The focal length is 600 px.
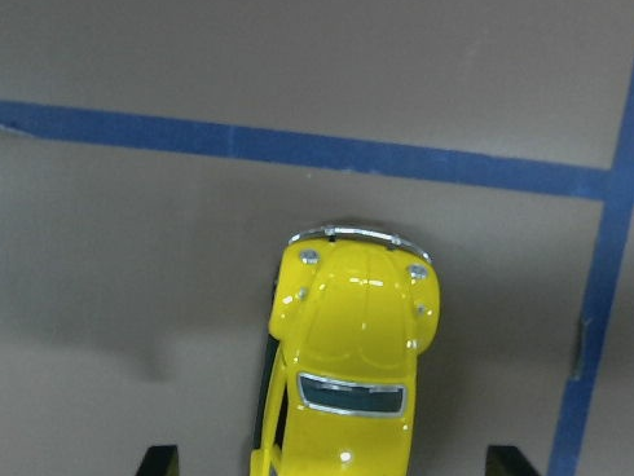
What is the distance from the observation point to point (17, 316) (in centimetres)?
17.8

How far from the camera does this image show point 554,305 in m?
0.19

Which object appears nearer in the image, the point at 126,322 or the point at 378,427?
the point at 378,427

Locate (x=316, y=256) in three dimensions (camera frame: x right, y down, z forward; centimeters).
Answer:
(0.0, 0.5, 16.4)

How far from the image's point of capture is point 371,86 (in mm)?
174

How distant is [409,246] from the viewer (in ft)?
0.60

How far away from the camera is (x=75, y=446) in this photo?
7.36 inches

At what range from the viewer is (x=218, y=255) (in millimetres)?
180

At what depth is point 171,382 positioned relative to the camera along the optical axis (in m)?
0.19

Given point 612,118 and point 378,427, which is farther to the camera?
point 612,118

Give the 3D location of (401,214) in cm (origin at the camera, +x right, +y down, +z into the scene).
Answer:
(2.5, -0.7, 18.2)

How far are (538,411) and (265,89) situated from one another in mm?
134

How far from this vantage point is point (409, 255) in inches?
6.75

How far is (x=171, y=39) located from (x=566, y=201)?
126 mm

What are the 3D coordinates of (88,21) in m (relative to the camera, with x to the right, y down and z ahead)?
(-0.064, -0.061, 0.165)

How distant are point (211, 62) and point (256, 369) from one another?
9.4 cm

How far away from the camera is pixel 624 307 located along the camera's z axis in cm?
19.3

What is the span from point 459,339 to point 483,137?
0.06 metres

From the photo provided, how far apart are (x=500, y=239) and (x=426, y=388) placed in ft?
0.17

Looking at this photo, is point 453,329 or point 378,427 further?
point 453,329

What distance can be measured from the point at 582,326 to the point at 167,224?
0.438 ft
